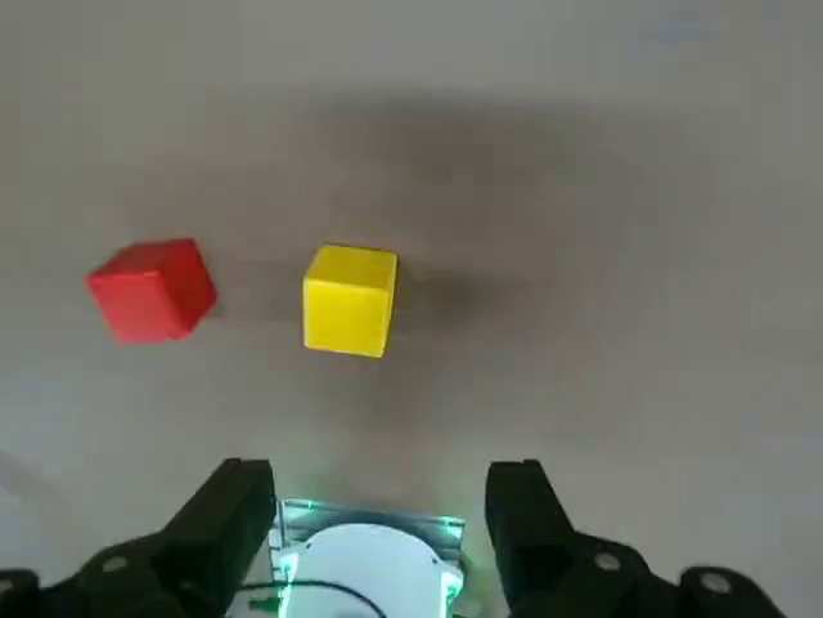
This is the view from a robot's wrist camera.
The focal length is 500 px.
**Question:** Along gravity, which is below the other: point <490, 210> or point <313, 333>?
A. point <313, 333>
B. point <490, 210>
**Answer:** B.

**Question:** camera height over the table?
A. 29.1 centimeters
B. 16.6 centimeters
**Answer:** A.

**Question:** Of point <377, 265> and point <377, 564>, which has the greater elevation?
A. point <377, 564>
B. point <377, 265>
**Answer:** A.

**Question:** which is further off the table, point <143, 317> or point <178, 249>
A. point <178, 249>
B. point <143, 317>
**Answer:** B.

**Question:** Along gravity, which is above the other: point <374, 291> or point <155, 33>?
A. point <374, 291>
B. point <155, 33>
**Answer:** A.

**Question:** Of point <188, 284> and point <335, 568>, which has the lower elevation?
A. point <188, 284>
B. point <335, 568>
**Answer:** A.

